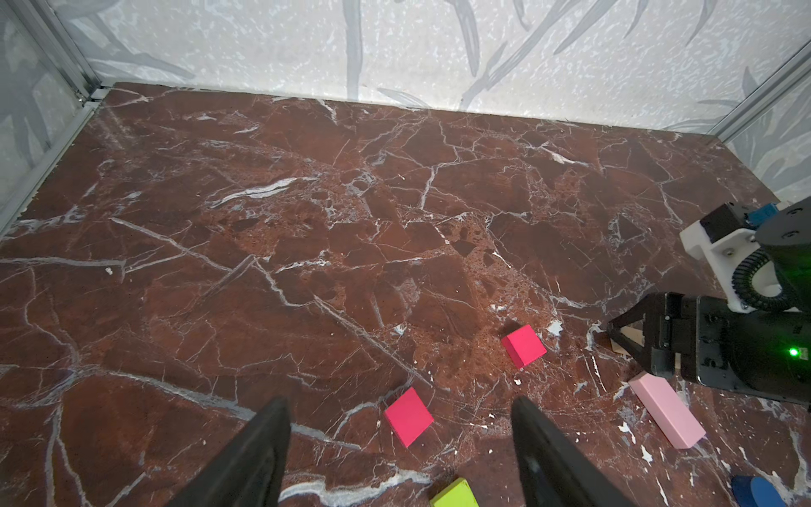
> Which would be the incorrect pick if the instruction was 'take the one on the left in this view', the red cube seen at (409, 418) or the pale pink bar? Format: JSON
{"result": "the pale pink bar"}
> If you numbered the red cube seen at (409, 418) and the pale pink bar from left to right, which would get number 1: the pale pink bar or the red cube seen at (409, 418)? Format: JSON
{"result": "the red cube"}
